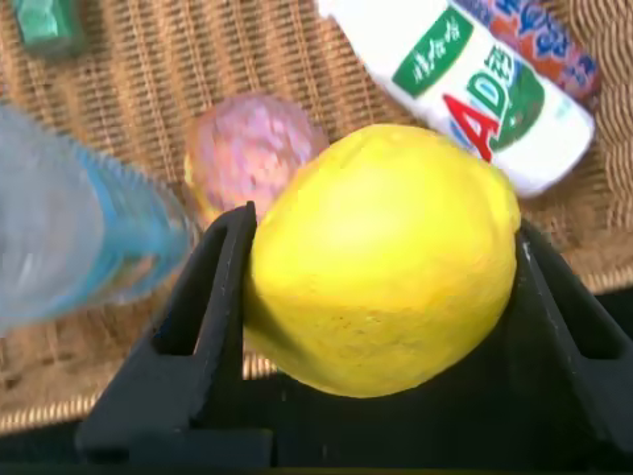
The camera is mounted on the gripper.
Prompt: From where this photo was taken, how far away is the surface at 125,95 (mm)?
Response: 244 millimeters

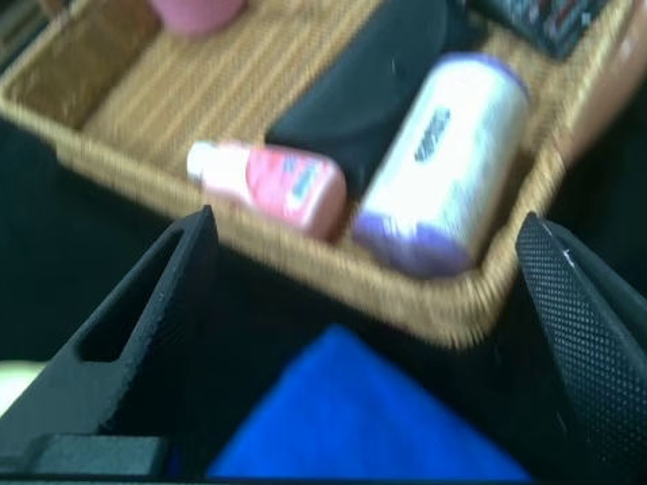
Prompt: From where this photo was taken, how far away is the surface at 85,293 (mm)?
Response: 323 millimeters

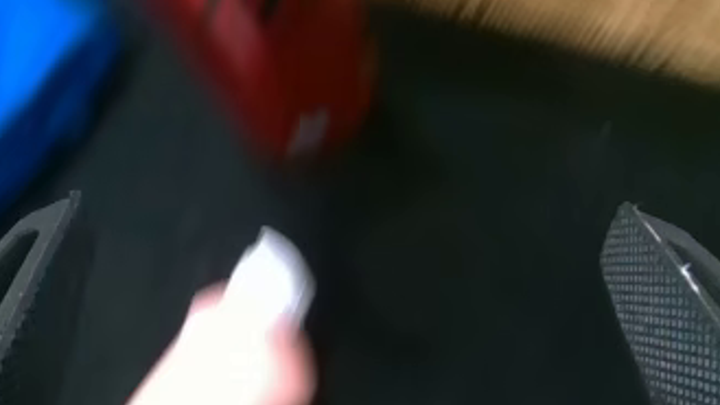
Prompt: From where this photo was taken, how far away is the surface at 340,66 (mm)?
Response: 235 millimeters

